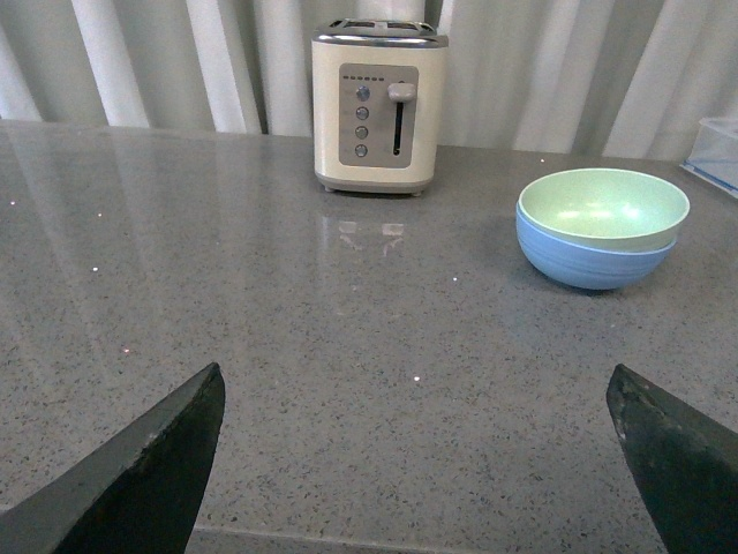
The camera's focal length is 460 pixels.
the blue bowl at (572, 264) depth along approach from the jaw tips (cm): 26.1
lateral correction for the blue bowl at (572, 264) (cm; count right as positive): +16.1
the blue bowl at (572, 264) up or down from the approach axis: down
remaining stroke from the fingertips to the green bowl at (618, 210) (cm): 34.1
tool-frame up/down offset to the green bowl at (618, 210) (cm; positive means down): +9.1
